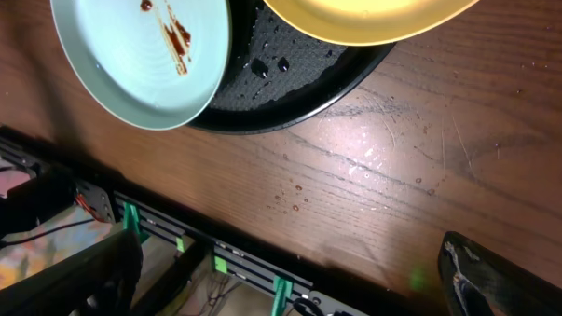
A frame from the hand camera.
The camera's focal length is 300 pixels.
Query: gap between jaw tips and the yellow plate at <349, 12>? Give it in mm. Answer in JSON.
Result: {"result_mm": 156}
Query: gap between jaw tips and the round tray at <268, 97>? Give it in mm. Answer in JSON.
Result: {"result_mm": 180}
